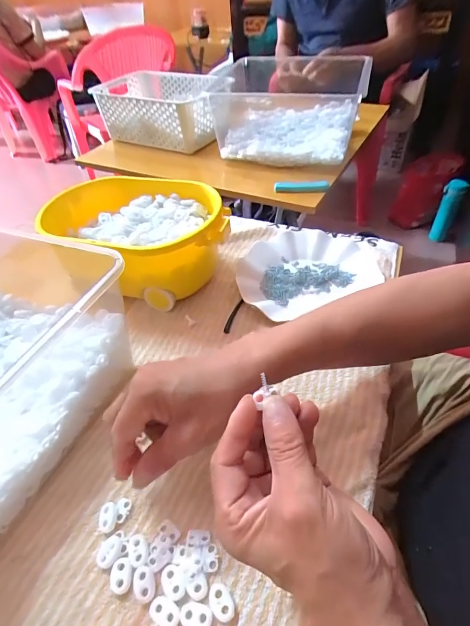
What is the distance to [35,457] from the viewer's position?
0.293 m

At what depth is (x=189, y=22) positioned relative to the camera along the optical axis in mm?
2181

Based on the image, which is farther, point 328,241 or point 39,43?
point 39,43

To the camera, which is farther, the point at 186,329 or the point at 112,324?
the point at 186,329

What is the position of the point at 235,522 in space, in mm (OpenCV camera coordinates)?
(0, 119, 207)

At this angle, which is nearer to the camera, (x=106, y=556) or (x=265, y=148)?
(x=106, y=556)

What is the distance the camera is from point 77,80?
4.481 ft

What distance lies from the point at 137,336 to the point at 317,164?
0.524 m

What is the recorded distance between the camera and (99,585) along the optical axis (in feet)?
0.898

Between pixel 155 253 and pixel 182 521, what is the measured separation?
0.262 m

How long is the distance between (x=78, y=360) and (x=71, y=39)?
8.157 ft

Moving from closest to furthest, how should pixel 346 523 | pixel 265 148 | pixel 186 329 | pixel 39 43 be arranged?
1. pixel 346 523
2. pixel 186 329
3. pixel 265 148
4. pixel 39 43

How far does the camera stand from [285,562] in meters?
0.191

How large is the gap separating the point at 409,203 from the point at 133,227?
141.3 cm

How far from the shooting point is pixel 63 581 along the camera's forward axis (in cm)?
27.5

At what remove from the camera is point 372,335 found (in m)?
0.333

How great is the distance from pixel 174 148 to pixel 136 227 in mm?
471

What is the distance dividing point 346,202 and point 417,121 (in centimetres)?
60.2

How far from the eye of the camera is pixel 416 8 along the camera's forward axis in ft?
4.087

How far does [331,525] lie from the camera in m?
0.183

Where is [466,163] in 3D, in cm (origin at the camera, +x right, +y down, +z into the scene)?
(89.7, -58.0, 140.5)

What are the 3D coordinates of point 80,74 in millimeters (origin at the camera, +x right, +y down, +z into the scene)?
(-572, -882, 1343)

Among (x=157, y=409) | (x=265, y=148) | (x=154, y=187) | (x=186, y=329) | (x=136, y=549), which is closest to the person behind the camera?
(x=157, y=409)
